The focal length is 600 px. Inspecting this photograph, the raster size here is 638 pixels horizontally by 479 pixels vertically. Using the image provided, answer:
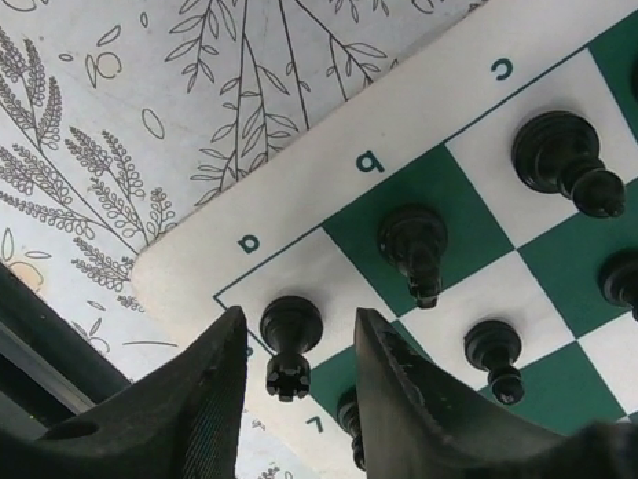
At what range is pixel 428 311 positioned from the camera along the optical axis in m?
0.167

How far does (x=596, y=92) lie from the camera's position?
13.8cm

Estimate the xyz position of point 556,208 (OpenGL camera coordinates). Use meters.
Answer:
(0.060, 0.008, -0.152)

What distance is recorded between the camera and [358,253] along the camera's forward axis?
159mm

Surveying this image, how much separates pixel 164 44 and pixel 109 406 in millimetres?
85

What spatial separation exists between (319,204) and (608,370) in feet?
0.332

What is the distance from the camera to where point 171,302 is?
166 millimetres

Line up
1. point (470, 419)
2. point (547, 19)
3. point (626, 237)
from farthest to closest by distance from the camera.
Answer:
point (626, 237)
point (547, 19)
point (470, 419)

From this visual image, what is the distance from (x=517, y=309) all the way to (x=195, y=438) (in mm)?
113

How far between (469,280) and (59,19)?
0.393ft

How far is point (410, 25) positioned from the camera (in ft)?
0.435

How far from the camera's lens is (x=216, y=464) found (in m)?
0.099

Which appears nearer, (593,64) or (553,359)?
(593,64)

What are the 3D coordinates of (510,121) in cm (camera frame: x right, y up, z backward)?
(4.5, 2.8, -14.1)

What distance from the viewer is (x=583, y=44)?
0.437 ft

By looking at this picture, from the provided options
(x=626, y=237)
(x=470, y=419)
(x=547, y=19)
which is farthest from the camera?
(x=626, y=237)

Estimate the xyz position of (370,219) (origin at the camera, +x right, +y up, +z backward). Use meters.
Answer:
(0.013, 0.005, -0.154)

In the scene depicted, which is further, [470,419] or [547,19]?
[547,19]

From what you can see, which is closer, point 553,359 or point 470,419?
point 470,419

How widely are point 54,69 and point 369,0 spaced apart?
0.243ft

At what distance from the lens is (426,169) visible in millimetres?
147

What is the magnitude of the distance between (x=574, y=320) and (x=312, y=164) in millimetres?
87

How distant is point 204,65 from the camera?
0.137m
